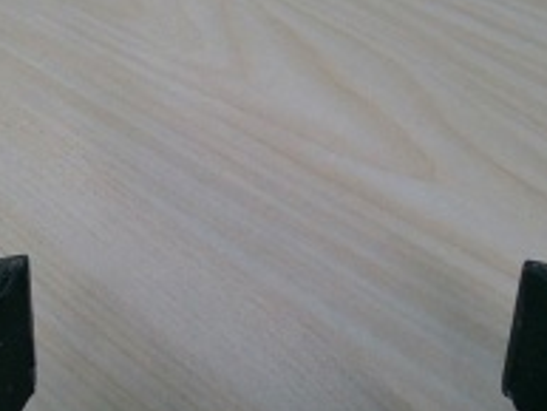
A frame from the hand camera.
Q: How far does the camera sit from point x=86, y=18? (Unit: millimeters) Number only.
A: 176
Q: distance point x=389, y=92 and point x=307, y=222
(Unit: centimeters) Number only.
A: 5.0
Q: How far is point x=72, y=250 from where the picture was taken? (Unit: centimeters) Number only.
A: 13.3
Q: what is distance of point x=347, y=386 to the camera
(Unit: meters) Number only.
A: 0.124
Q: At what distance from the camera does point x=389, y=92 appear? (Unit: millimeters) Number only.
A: 172
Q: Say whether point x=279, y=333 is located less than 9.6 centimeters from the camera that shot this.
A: nope
